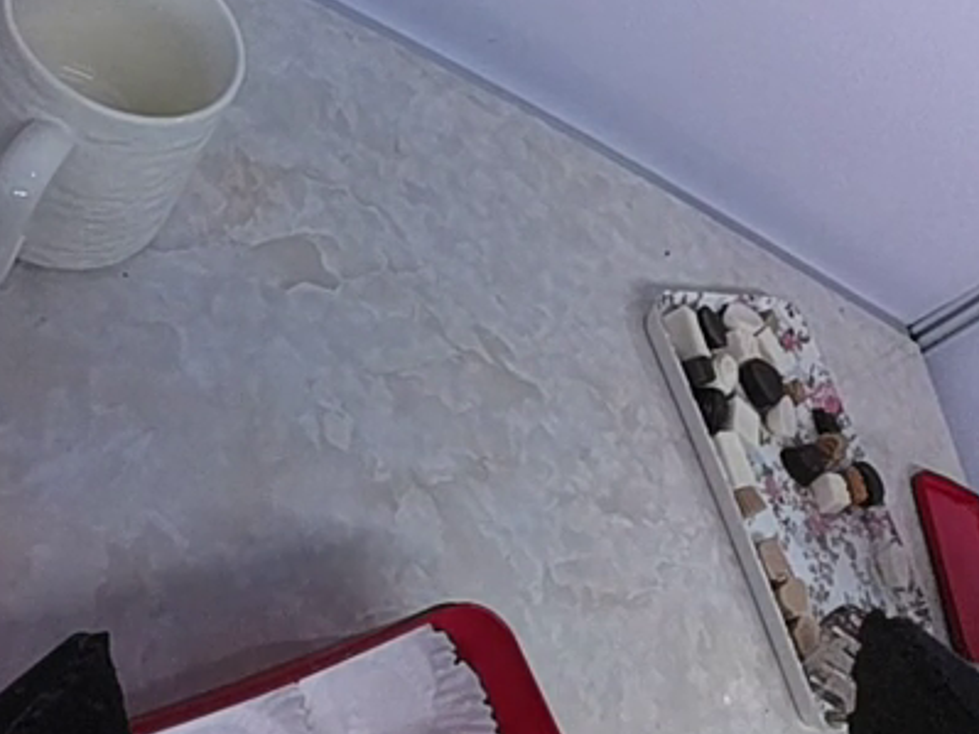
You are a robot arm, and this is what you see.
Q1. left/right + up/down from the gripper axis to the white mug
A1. left 14.9 cm and up 1.5 cm

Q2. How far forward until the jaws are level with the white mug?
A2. 25.5 cm

